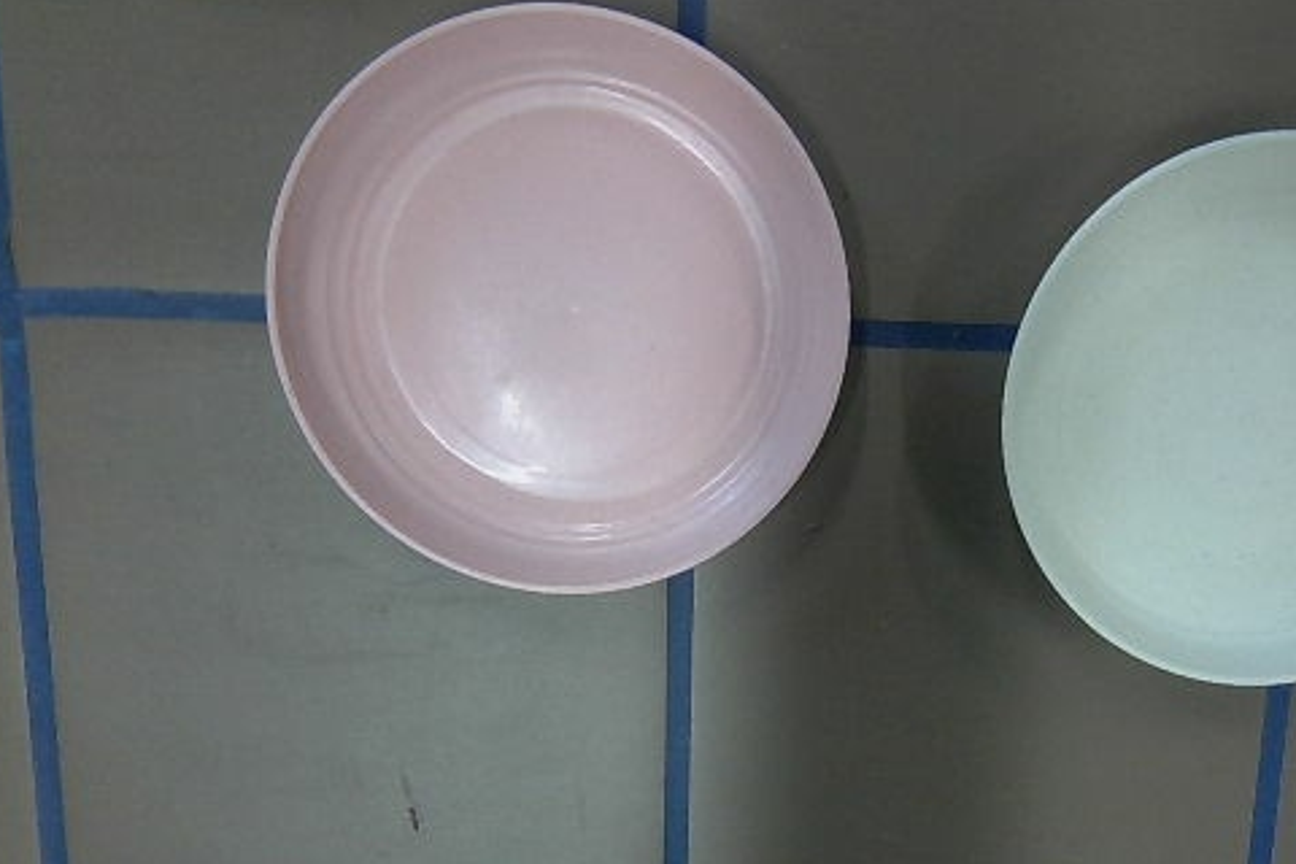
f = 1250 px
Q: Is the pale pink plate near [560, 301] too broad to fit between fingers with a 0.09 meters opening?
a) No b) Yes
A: b
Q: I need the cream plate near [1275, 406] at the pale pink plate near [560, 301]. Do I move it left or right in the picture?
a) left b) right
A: a
